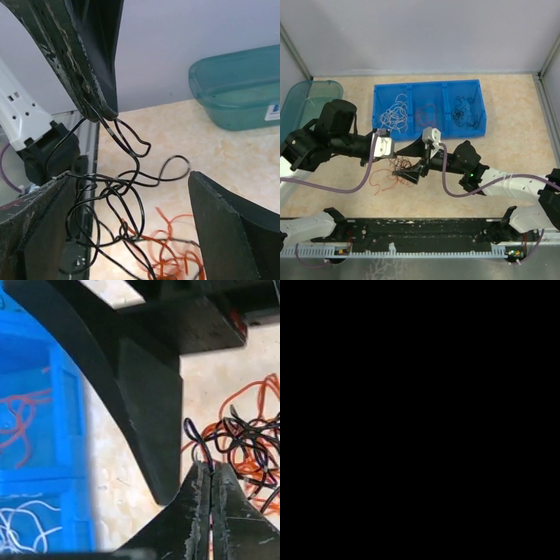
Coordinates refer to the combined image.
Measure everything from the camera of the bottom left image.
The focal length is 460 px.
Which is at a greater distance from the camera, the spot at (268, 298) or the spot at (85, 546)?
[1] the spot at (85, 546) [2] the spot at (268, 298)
[1]
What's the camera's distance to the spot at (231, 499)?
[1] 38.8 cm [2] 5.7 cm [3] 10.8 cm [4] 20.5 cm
[3]
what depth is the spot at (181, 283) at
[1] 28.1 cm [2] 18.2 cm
[2]
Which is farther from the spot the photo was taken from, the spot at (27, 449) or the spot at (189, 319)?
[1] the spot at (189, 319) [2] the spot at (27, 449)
[2]
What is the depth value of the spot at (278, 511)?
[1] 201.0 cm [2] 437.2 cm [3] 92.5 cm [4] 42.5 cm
[4]
